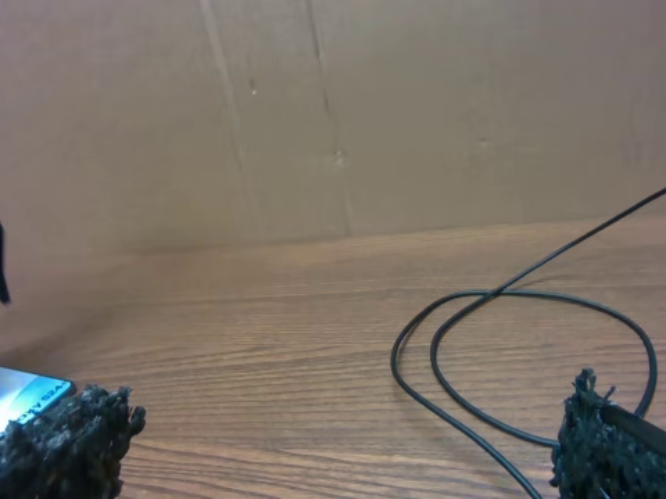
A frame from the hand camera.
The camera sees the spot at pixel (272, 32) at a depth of 57.3 cm.
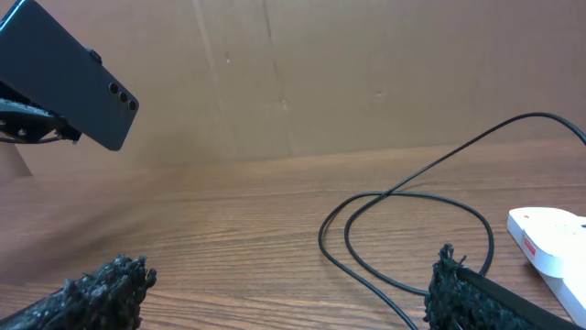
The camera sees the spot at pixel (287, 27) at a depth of 55.7 cm.
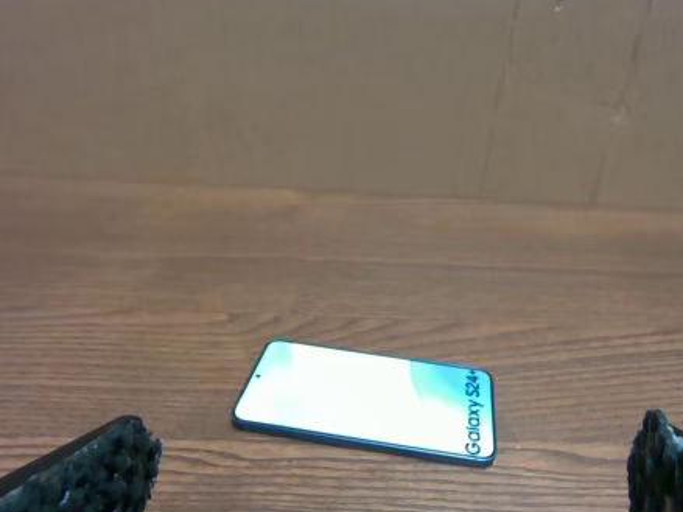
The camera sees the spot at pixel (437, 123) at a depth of 58.3 cm.
